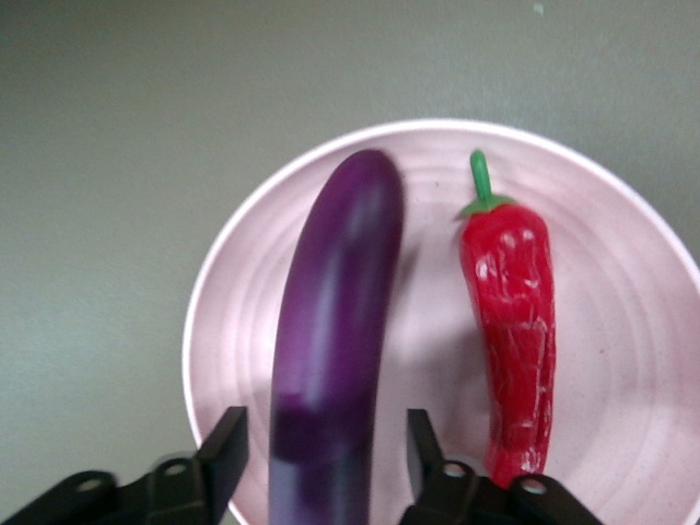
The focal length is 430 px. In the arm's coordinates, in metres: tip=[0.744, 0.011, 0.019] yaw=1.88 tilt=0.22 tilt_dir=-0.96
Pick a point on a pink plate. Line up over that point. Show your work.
Pink plate: at (634, 328)
Spot straight below the gripper: (326, 427)
Gap right in the image ≈ 0.112 m
Gap up in the image ≈ 0.039 m
Image right, in the arm's axes = (cos(yaw), sin(yaw)) = (cos(1.88), sin(1.88)) = (-0.304, 0.953)
Image up, in the arm's axes = (-sin(yaw), cos(yaw)) = (-0.953, -0.304)
Move = gap right * image right + gap up * image up = 0.112 * (-0.304, 0.953) + 0.039 * (-0.953, -0.304) = (-0.071, 0.095) m
Goal = tip + move = (0.744, 0.011) + (-0.071, 0.095) = (0.673, 0.106) m
Distance to move = sqrt((-0.071)^2 + 0.095^2) = 0.119 m
Already lined up (within 0.02 m)? 0.119 >= 0.02, so no
